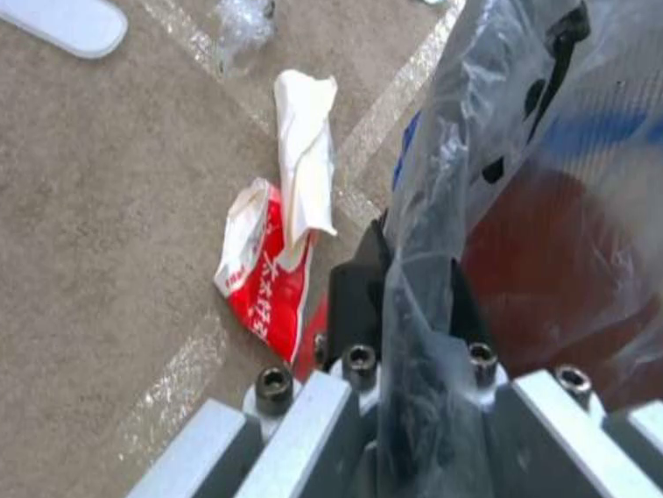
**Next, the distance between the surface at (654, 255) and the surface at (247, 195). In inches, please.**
The distance is about 15.3 inches.

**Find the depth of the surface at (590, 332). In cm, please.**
The surface at (590, 332) sits about 19.2 centimeters away.

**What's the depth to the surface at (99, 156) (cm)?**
Maybe 49.1 centimeters.

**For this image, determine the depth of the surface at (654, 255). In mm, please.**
Estimated at 177 millimeters.

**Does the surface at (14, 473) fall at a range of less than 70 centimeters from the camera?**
yes

